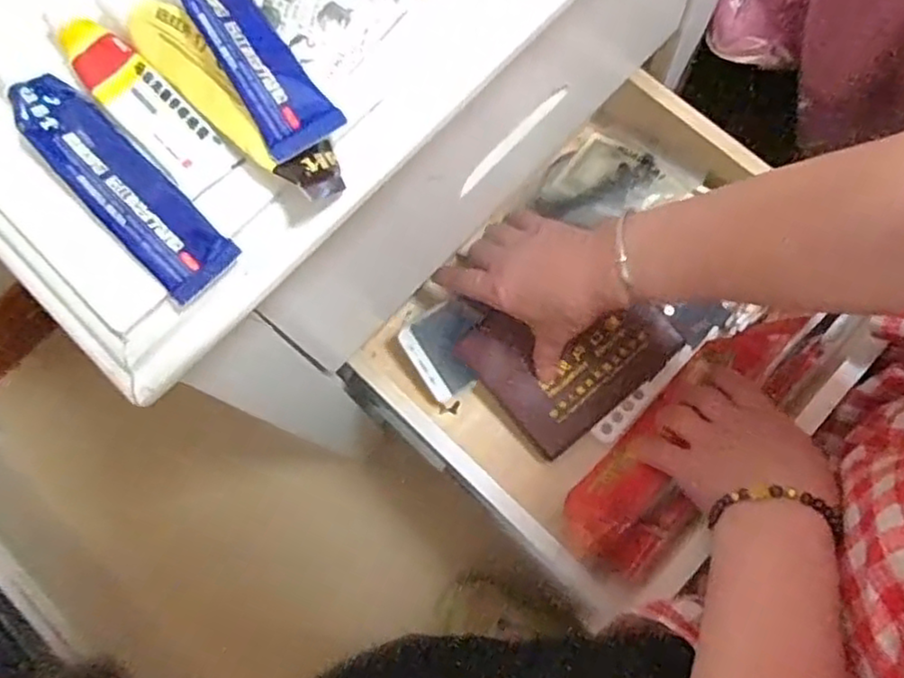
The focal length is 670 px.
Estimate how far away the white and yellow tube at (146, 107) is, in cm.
25.2
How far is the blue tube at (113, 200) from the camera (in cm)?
24.2
